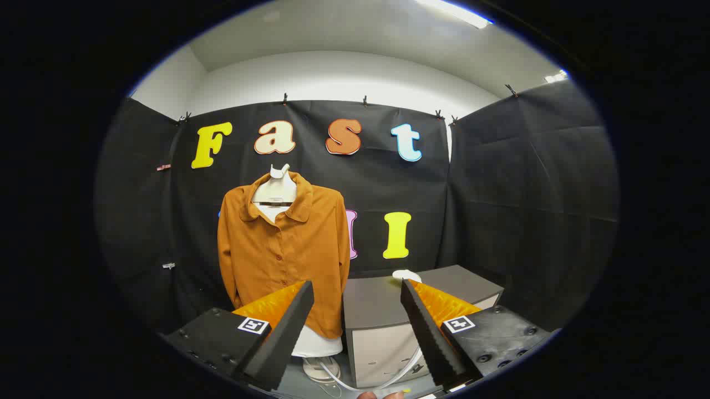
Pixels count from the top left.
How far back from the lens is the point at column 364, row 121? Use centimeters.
It's about 96.3 centimeters away.
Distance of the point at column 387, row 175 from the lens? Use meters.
The point at column 387, row 175 sits about 0.989 meters away.
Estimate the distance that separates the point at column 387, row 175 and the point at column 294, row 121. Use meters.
I get 0.652 meters.
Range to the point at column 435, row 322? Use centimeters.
7.5 centimeters from the camera.
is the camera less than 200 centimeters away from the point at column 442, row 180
Yes.
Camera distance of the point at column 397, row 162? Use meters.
0.997 meters from the camera.
